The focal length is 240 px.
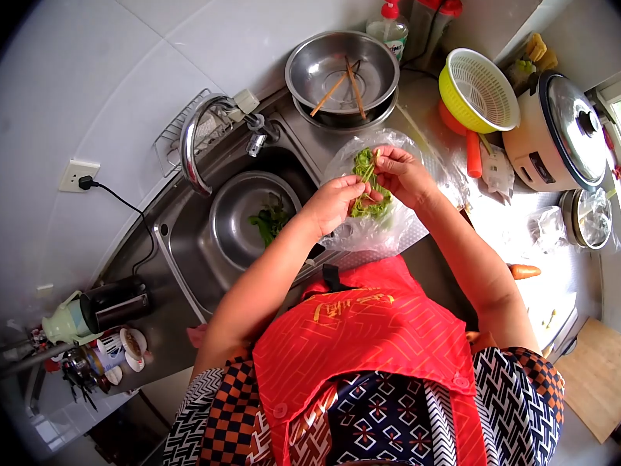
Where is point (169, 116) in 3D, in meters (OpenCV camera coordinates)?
(-0.294, -0.239, 0.388)

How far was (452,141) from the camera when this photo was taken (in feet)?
1.68

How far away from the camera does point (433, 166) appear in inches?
20.26

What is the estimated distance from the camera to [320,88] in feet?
1.56

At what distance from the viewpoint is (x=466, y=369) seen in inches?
6.46

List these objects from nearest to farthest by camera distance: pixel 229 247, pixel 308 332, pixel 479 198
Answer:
pixel 308 332, pixel 479 198, pixel 229 247

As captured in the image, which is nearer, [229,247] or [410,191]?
[410,191]

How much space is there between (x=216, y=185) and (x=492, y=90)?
85.6cm

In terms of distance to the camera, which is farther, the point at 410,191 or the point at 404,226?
the point at 404,226

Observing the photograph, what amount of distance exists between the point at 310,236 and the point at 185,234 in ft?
1.88

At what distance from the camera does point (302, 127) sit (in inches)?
23.55

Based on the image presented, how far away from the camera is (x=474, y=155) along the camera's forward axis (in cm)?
41.2

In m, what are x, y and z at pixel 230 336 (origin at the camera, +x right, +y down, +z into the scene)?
(-0.108, 0.138, 0.286)

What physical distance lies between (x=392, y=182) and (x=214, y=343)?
38.9 centimetres

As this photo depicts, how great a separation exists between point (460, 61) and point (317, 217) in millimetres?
510

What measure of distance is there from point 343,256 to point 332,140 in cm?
32.0

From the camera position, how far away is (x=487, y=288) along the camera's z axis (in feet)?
0.94

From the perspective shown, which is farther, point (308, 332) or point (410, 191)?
point (410, 191)

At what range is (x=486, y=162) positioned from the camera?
474 mm

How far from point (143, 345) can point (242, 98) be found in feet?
2.97

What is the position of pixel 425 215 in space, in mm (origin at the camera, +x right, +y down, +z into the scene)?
(189, -29, 361)

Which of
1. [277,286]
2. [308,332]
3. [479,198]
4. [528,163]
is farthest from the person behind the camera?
[479,198]

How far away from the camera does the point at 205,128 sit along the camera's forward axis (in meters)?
0.38
